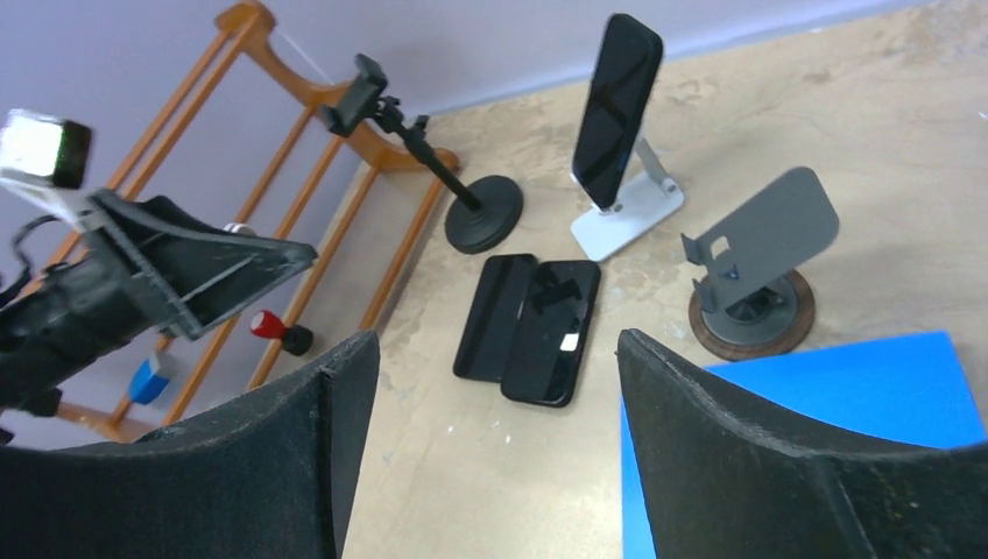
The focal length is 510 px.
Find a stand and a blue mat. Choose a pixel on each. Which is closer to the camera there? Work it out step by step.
Stand: pixel (625, 223), depth ≈ 51.2 cm
Blue mat: pixel (816, 396), depth ≈ 34.8 cm
Depths: 34.8 < 51.2
Closer: blue mat
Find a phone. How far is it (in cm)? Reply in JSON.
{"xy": [615, 105], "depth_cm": 41.7}
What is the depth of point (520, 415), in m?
0.481
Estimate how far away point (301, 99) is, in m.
0.704
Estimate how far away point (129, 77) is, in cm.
64.9
